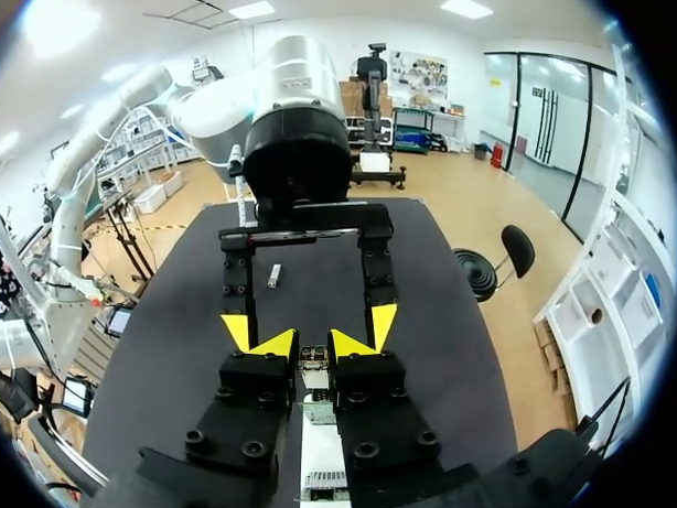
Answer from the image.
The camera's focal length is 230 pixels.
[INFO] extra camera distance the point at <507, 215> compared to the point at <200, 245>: 151 cm
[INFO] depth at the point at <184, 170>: 333 cm
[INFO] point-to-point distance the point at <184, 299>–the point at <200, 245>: 17 cm
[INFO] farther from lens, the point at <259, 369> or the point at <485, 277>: the point at <485, 277>
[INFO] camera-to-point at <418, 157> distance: 321 cm
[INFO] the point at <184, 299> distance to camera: 38 cm
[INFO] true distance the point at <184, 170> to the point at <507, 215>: 490 cm
